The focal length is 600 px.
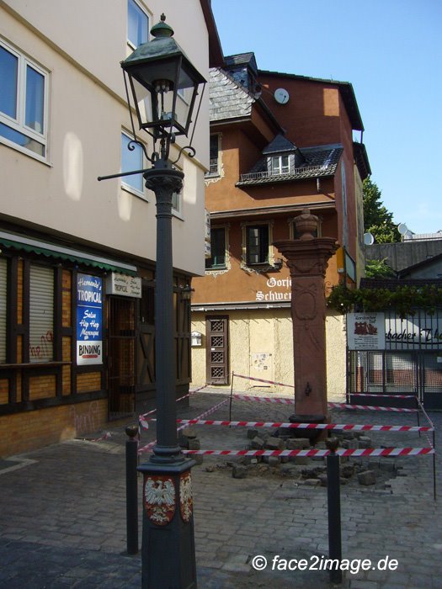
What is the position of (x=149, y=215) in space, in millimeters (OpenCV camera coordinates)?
(-1686, -1854, 14141)

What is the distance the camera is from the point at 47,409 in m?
10.2

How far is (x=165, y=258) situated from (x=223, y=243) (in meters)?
19.4

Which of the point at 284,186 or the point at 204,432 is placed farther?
the point at 284,186

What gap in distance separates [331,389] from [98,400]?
11.9 meters

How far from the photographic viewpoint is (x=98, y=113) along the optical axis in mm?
11859

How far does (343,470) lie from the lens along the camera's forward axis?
8.45 m

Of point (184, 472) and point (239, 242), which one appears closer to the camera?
point (184, 472)

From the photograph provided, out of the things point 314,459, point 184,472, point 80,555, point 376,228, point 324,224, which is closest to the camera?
point 184,472

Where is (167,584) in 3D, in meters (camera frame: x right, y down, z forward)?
(-0.38, 2.09, 4.32)

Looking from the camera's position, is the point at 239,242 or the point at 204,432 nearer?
the point at 204,432

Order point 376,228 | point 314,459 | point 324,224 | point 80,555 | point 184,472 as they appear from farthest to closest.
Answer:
point 376,228 > point 324,224 > point 314,459 > point 80,555 > point 184,472

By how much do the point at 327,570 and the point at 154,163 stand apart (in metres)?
3.61

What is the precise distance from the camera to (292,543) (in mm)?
5668

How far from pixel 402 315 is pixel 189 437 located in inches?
375

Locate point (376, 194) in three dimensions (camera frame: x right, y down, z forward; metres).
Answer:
(12.31, -7.88, 47.44)

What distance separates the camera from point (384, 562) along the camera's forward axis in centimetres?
514

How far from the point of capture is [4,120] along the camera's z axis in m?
9.21

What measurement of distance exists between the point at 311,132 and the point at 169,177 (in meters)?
22.4

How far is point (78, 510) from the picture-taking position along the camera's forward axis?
6762mm

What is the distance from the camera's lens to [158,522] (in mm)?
4410

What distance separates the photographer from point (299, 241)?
36.5 feet

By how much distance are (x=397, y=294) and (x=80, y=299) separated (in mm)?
9774
